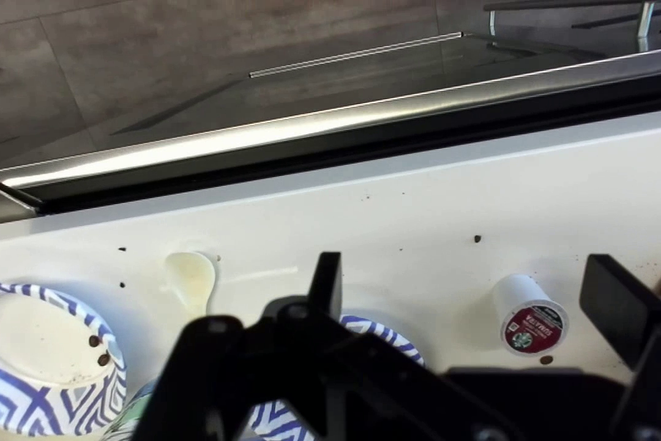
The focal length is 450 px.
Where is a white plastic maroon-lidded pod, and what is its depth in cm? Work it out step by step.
Location: (532, 317)
Edge pixels: (502, 340), (546, 294)
Size in the image = √((546 - 502)² + (340 - 294)²) = 64 px
Actual size ≈ 4.4 cm
Depth = focal length × actual size / size in the image = 450 × 4.4 / 64 = 30.9 cm
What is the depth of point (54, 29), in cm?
104.8
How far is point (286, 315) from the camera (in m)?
0.113
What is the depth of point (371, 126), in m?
0.350
